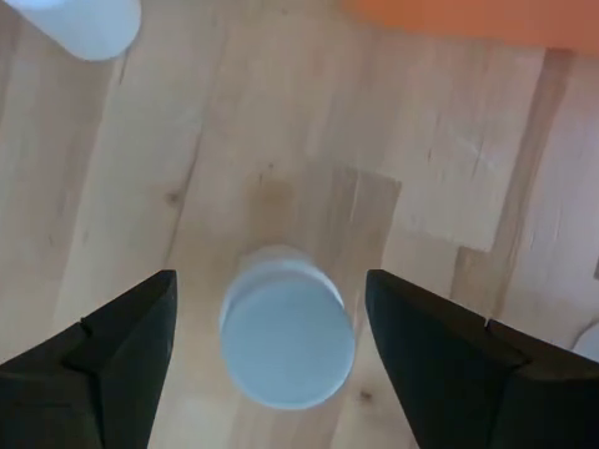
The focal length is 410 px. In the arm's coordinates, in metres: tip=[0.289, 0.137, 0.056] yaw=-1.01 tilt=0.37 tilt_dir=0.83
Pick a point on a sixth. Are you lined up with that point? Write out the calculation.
Sixth: pixel (285, 327)
Where the gripper would land: (281, 293)
Offset right in the picture ≈ 0.000 m
Offset up in the picture ≈ -0.007 m
Picture right, in the arm's axes = (cos(yaw), sin(yaw)) = (cos(-1.01), sin(-1.01)) = (0.532, -0.847)
Picture up, in the arm's axes = (-sin(yaw), cos(yaw)) = (0.847, 0.532)
Move = offset right · picture right + offset up · picture up = 0.000 · (0.532, -0.847) + (-0.007) · (0.847, 0.532) = (-0.006, -0.004) m
Target = tip + move = (0.289, 0.137) + (-0.006, -0.004) = (0.283, 0.133) m
Distance to move = √((-0.006)² + (-0.004)²) = 0.007 m
Lined up (within 0.02 m)? 0.007 < 0.02, so yes
